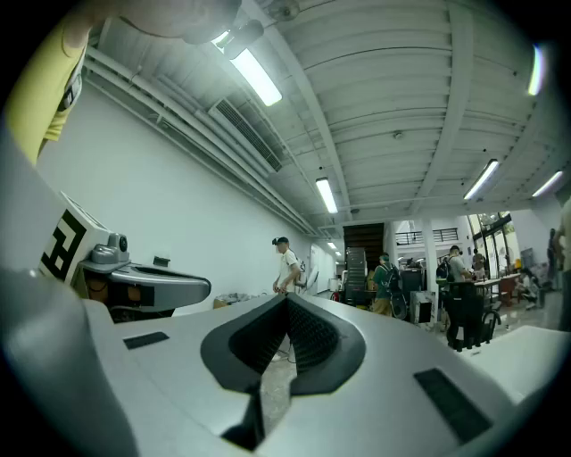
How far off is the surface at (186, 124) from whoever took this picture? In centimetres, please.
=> about 112.4 centimetres
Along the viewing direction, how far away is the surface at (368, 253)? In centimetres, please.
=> about 391.5 centimetres
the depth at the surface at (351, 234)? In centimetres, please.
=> about 413.7 centimetres
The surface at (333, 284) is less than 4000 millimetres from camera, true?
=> nope
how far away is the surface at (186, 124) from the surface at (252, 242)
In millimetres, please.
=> about 2046 millimetres
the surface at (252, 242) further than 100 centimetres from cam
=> yep
